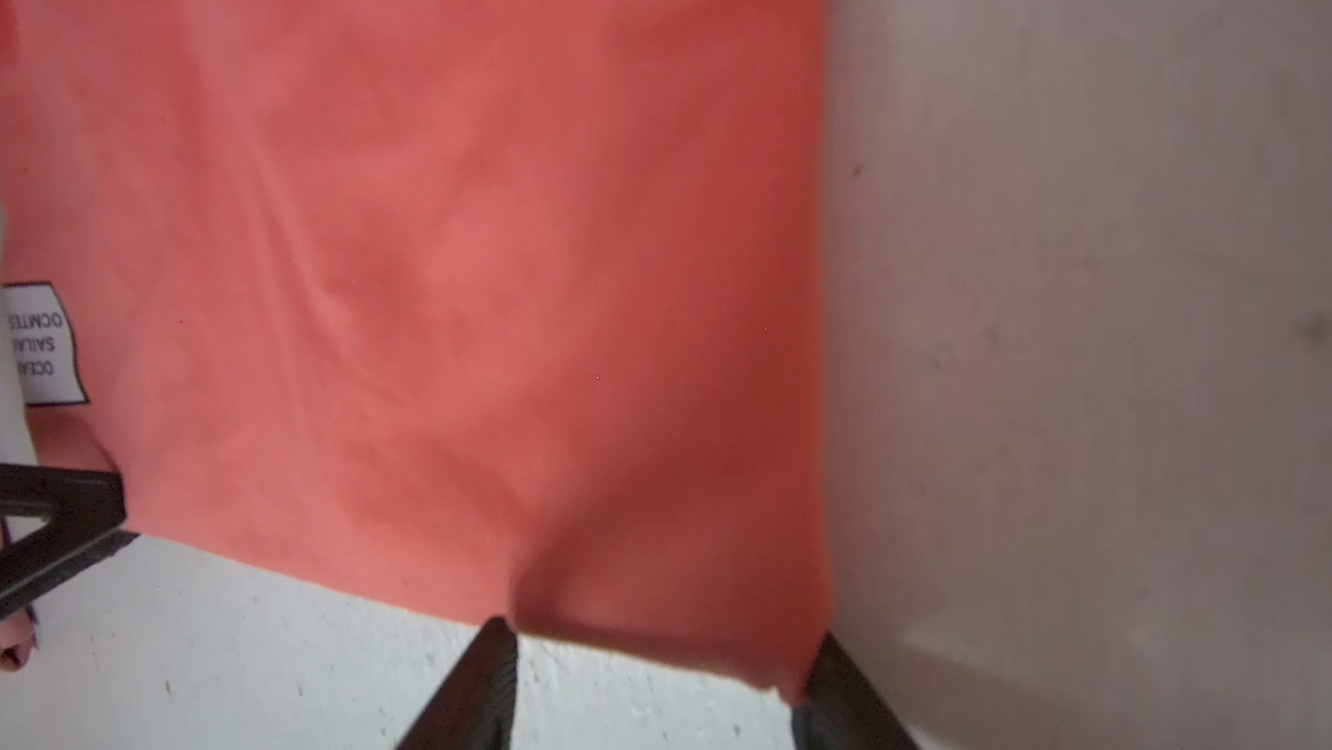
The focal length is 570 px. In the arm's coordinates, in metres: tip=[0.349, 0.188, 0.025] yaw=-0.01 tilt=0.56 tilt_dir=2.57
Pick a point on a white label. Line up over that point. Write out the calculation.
White label: pixel (42, 332)
Spot straight below the gripper: (650, 636)
Error right in the image ~ -0.177 m
Error up in the image ~ 0.037 m
Image right, in the arm's axes = (cos(yaw), sin(yaw)) = (cos(-0.01), sin(-0.01)) = (1.000, -0.010)
Image up, in the arm's axes = (-sin(yaw), cos(yaw)) = (0.010, 1.000)
Move = error right * image right + error up * image up = -0.177 * (1.000, -0.010) + 0.037 * (0.010, 1.000) = (-0.177, 0.039) m
New position = tip + move = (0.349, 0.188) + (-0.177, 0.039) = (0.172, 0.227) m
Distance to move = sqrt((-0.177)**2 + 0.039**2) = 0.181 m
Lined up already (within 0.02 m)? 0.181 >= 0.02, so no
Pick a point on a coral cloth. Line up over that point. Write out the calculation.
Coral cloth: pixel (380, 96)
Spot straight below the gripper: (650, 636)
Error right in the image ~ -0.043 m
Error up in the image ~ 0.084 m
Image right, in the arm's axes = (cos(yaw), sin(yaw)) = (cos(-0.01), sin(-0.01)) = (1.000, -0.010)
Image up, in the arm's axes = (-sin(yaw), cos(yaw)) = (0.010, 1.000)
Move = error right * image right + error up * image up = -0.043 * (1.000, -0.010) + 0.084 * (0.010, 1.000) = (-0.042, 0.084) m
New position = tip + move = (0.349, 0.188) + (-0.042, 0.084) = (0.307, 0.272) m
Distance to move = sqrt((-0.042)**2 + 0.084**2) = 0.094 m
Lined up already (within 0.02 m)? 0.094 >= 0.02, so no
